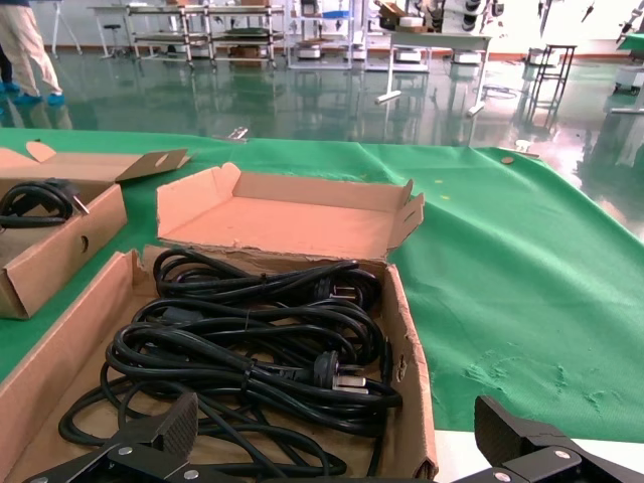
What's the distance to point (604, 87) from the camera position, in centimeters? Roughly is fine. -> It's 391 cm away.
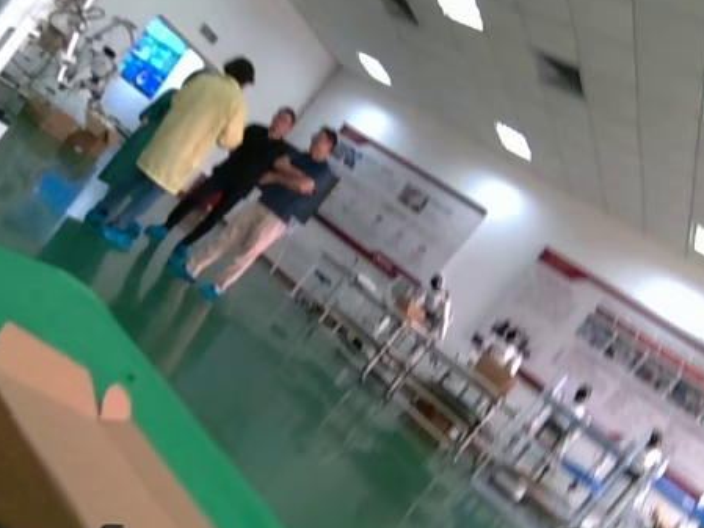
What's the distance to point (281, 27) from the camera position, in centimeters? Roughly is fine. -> It's 588 cm away.
